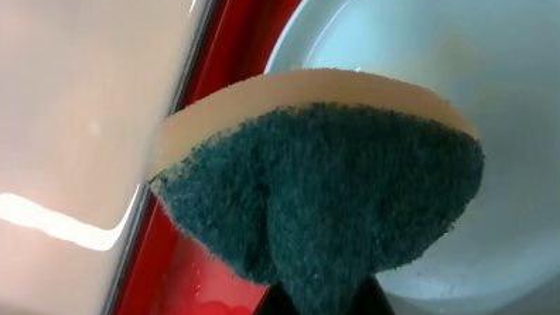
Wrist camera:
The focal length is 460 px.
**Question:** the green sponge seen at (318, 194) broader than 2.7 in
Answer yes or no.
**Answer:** No.

